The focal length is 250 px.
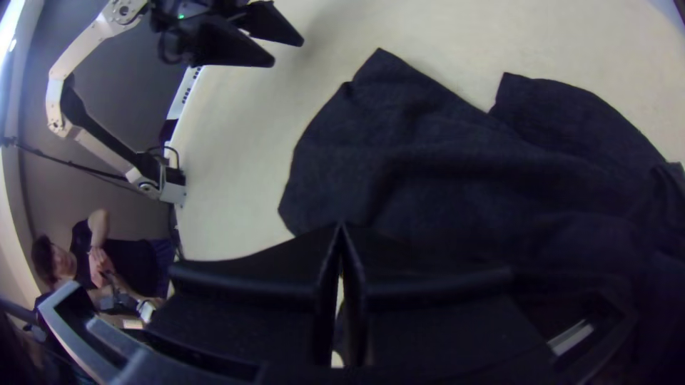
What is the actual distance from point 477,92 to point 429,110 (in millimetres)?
50

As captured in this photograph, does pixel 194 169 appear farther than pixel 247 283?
Yes

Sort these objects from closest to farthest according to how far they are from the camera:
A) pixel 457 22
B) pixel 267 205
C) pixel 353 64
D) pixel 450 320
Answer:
pixel 450 320 → pixel 457 22 → pixel 353 64 → pixel 267 205

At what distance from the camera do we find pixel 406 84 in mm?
164

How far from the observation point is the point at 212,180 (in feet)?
1.257

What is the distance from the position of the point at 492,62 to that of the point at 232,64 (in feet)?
0.734

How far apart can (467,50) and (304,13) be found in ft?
0.885

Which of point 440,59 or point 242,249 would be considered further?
point 242,249

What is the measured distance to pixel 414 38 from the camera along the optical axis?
0.197m

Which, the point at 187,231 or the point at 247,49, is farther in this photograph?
the point at 187,231

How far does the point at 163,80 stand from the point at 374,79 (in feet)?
4.406

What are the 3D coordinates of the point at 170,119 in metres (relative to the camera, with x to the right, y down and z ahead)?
(-0.781, -0.200, 0.896)

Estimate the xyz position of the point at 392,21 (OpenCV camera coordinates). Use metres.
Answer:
(0.050, -0.146, 0.217)

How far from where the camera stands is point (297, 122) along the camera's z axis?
0.266 metres

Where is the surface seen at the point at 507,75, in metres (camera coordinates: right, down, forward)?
(0.115, -0.061, 0.135)

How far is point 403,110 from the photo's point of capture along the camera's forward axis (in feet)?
0.511

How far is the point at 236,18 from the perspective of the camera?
0.770ft

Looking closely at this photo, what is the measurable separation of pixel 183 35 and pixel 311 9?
0.719 ft

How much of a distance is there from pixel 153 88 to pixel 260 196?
1220 millimetres

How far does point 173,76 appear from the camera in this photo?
3.385 feet

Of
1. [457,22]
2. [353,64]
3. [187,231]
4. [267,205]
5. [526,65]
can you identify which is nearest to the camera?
[526,65]

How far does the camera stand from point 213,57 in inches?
7.60

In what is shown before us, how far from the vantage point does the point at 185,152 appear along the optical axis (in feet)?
1.769
